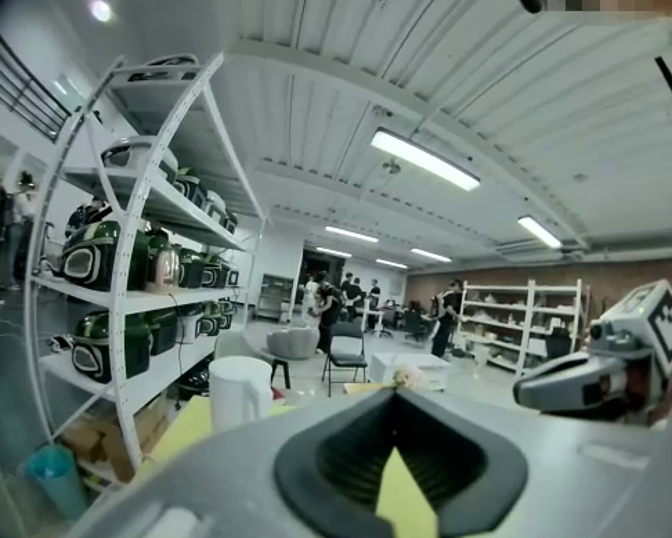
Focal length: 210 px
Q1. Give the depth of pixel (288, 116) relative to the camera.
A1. 7.0 feet

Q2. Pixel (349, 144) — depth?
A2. 7.8 feet

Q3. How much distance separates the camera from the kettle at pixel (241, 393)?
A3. 1.2 feet

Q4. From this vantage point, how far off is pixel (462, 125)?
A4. 4.9 feet

